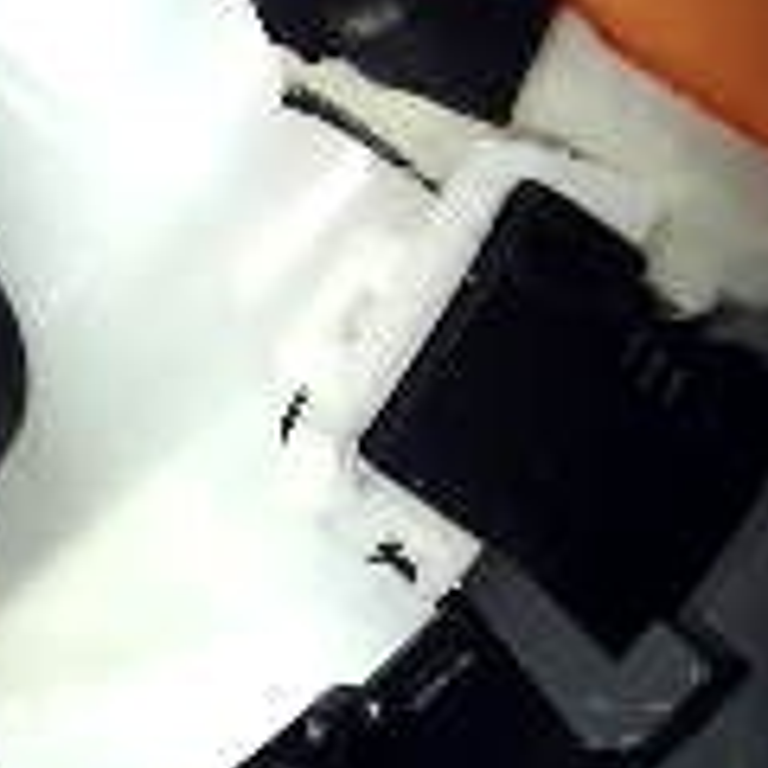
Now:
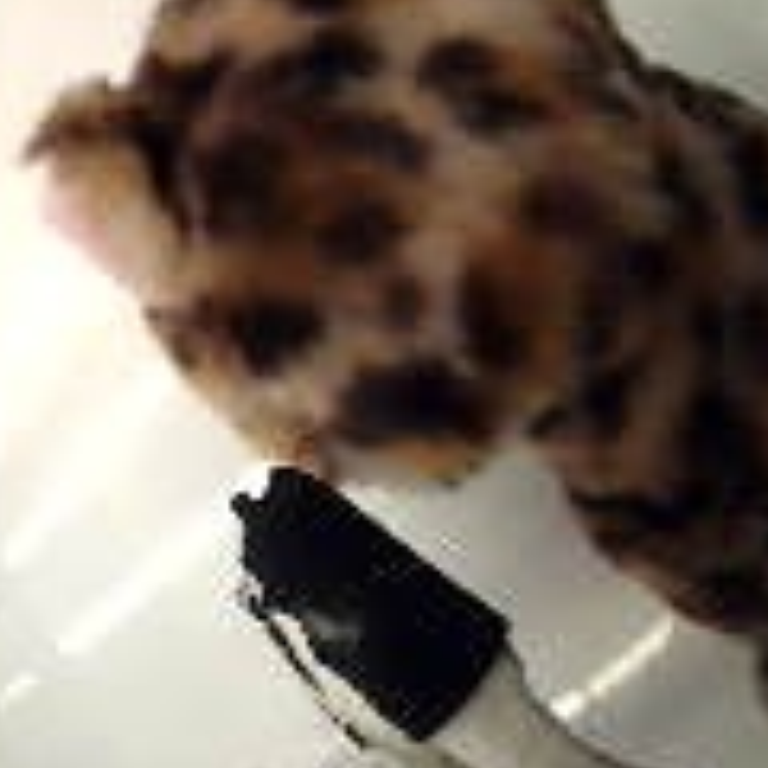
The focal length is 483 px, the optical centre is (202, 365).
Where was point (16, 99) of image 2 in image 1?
out of view
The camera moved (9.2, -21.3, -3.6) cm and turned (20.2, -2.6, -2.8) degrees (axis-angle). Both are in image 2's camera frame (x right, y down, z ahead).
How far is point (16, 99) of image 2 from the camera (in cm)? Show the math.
Match in image 1: out of view, so can't triangulate
Depth ~ 16.0 cm
